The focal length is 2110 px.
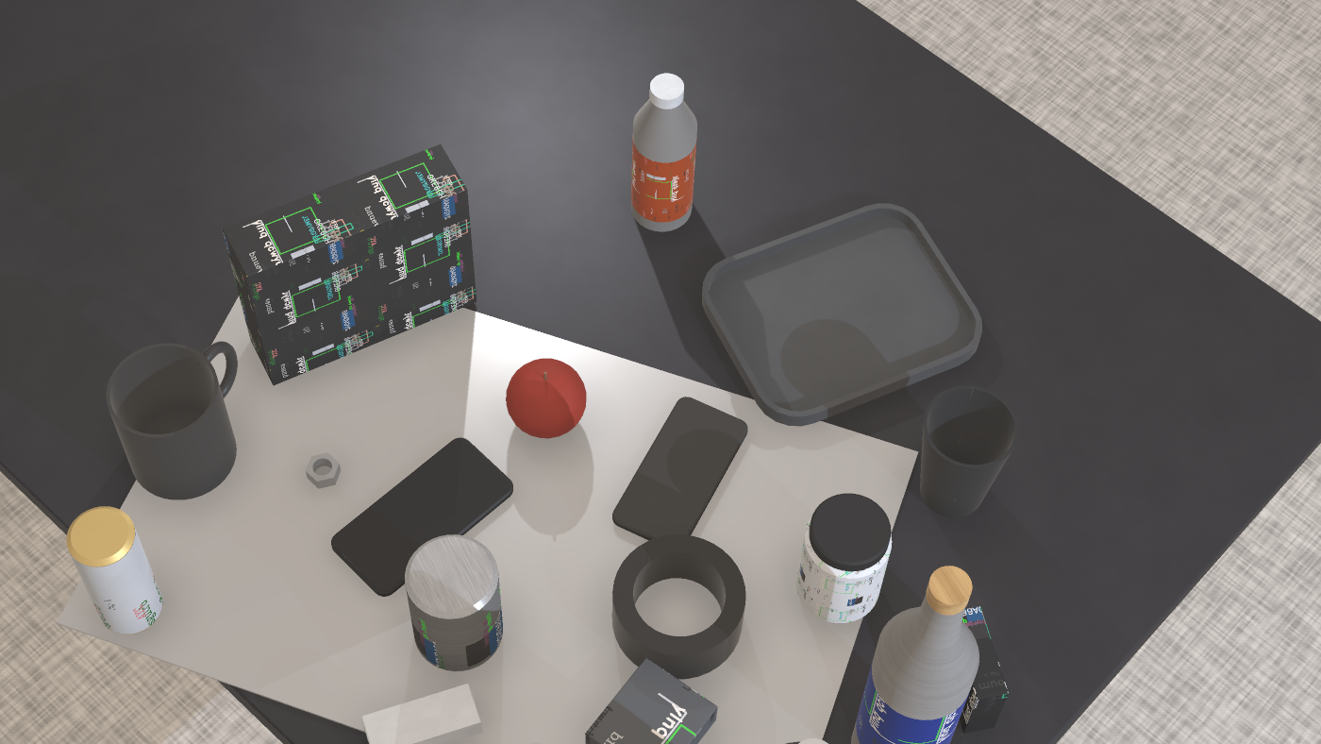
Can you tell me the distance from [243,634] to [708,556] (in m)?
0.391

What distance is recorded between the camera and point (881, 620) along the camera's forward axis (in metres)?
1.781

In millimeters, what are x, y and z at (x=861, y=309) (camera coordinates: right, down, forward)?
(185, -58, 1940)

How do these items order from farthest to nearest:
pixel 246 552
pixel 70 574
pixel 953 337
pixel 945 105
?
pixel 70 574 → pixel 945 105 → pixel 953 337 → pixel 246 552

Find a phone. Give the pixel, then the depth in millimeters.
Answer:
[680, 471], 1839 millimeters

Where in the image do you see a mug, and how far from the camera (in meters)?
[169, 405], 1.853 meters

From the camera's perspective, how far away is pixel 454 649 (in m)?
1.702

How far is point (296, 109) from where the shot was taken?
2.051 meters

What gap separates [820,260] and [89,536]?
0.714m

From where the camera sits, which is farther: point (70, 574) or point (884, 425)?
point (70, 574)

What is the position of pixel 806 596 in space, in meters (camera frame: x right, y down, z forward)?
(0.122, 0.187, 1.761)

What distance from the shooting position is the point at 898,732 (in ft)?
5.260

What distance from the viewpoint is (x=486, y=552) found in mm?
1680

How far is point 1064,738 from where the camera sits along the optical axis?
2.527 meters

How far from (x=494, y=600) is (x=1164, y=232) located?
2.488 ft

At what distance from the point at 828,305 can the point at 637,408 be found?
8.17 inches

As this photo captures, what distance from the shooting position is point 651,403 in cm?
188.4

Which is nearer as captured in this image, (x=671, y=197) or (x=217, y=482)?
(x=217, y=482)

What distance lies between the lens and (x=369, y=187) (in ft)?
5.861
